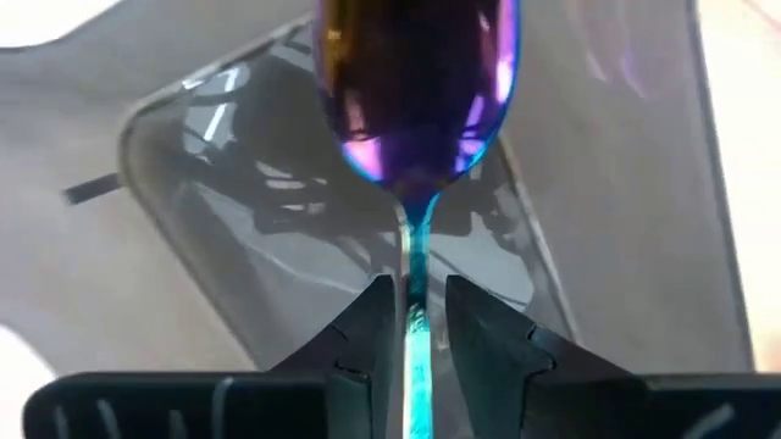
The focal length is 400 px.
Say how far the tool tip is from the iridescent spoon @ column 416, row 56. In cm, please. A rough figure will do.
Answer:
roughly 6 cm
